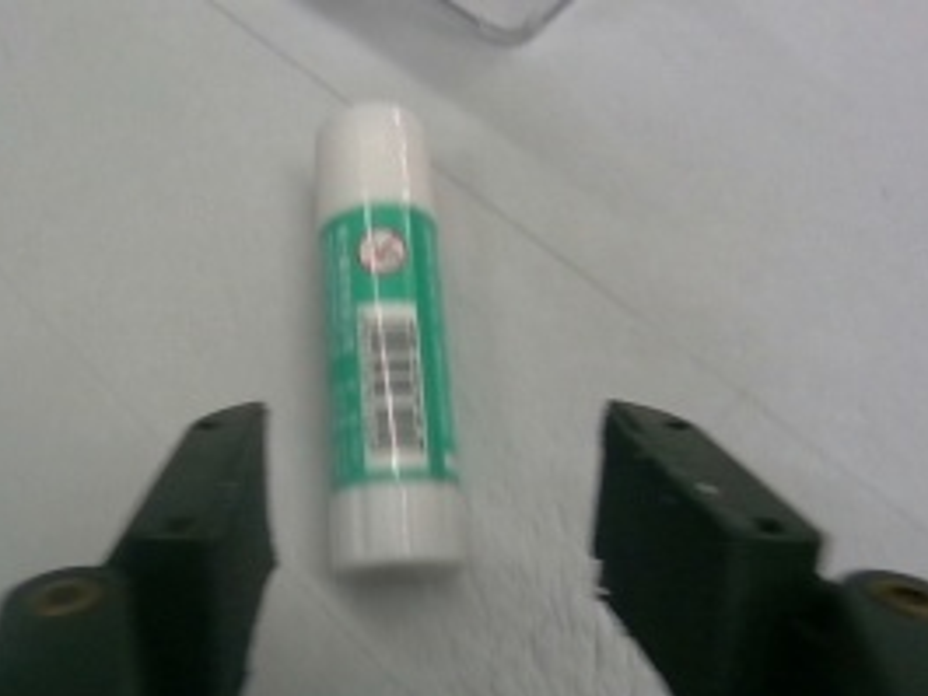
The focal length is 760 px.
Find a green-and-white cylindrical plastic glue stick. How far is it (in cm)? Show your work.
Position in the image: (397, 480)
Edge pixels: (330, 341), (442, 332)
Span in the image = √((442 − 330)² + (341 − 332)²) = 112 px
Real span ≈ 2.2 cm
Distance = focal length × real span / span in the image = 760 × 2.2 / 112 = 14.9 cm
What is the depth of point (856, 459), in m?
0.155
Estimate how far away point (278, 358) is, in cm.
17.3
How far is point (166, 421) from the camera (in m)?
0.171
